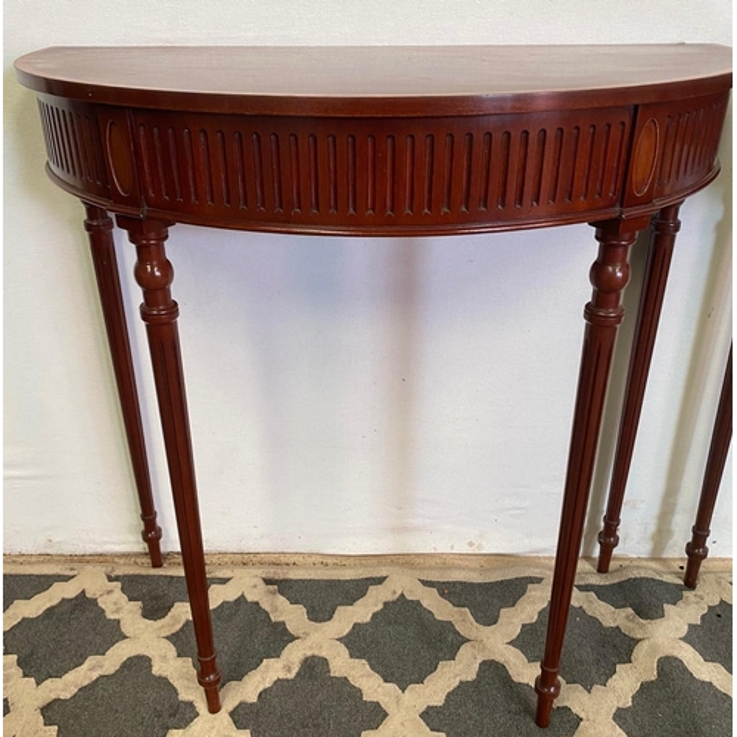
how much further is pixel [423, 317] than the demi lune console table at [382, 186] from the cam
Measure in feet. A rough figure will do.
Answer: About 2 feet further away.
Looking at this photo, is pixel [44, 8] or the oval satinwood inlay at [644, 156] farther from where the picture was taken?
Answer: pixel [44, 8]
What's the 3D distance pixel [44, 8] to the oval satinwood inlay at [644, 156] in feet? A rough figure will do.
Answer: About 3 feet apart.
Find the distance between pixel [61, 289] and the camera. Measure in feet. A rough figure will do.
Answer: Approximately 6 feet.
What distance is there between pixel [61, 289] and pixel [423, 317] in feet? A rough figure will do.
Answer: I get 2 feet.
